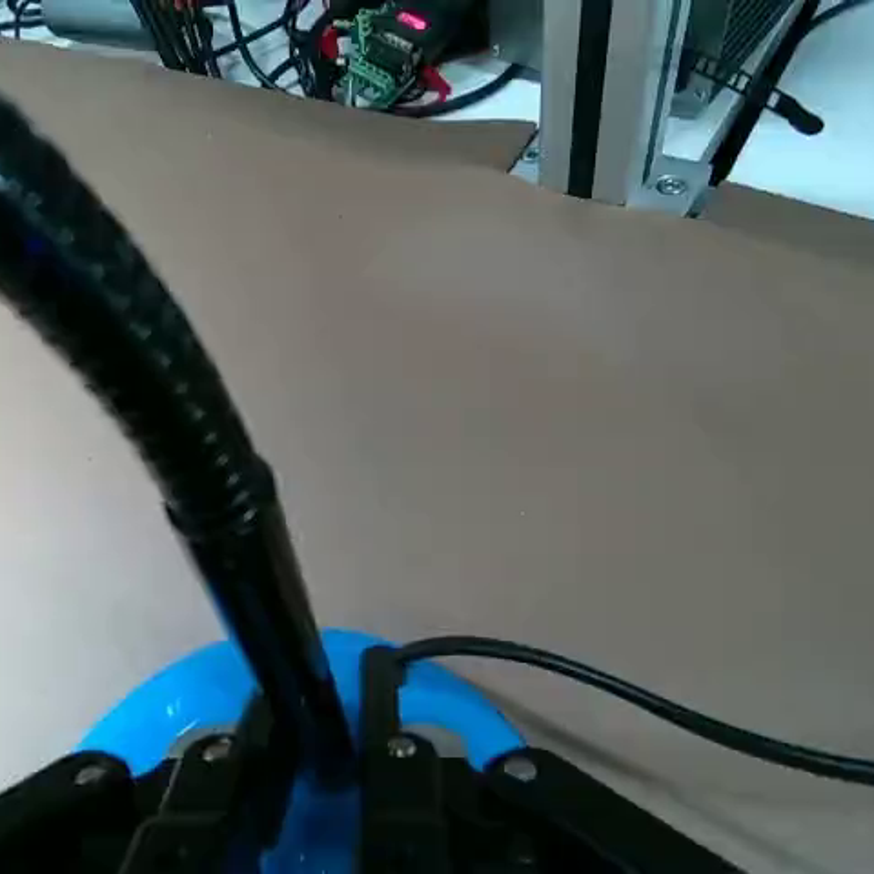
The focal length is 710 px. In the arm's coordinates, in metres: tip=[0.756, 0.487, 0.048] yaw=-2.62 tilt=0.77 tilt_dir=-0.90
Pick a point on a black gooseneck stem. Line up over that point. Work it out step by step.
Black gooseneck stem: pixel (144, 394)
Where the gripper would land: (351, 710)
Error right in the image ~ 0.008 m, ignoring height (the point only appears left of the landing spot because of the viewpoint)
Error up in the image ~ -0.014 m, ignoring height (the point only appears above the landing spot because of the viewpoint)
Image right, in the arm's axes = (cos(yaw), sin(yaw)) = (cos(-2.62), sin(-2.62)) = (-0.867, -0.498)
Image up, in the arm's axes = (-sin(yaw), cos(yaw)) = (0.498, -0.867)
Move = error right * image right + error up * image up = 0.008 * (-0.867, -0.498) + (-0.014) * (0.498, -0.867) = (-0.014, 0.008) m
New position = tip + move = (0.756, 0.487) + (-0.014, 0.008) = (0.742, 0.495) m
Length of the move = sqrt((-0.014)**2 + 0.008**2) = 0.016 m
Lined up already (within 0.02 m)? 0.016 < 0.02, so yes
